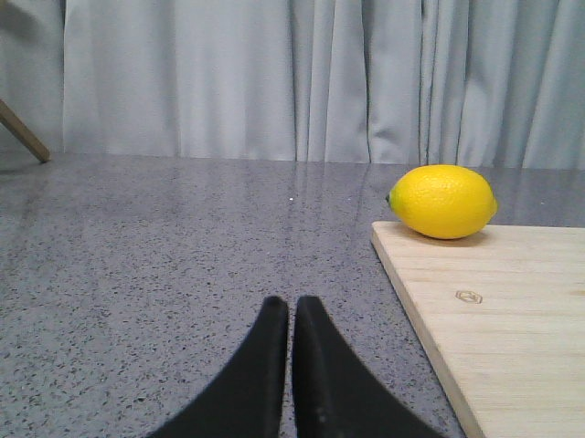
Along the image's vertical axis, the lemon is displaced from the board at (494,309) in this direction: up.
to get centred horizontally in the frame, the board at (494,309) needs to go left.
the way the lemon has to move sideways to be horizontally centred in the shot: left.
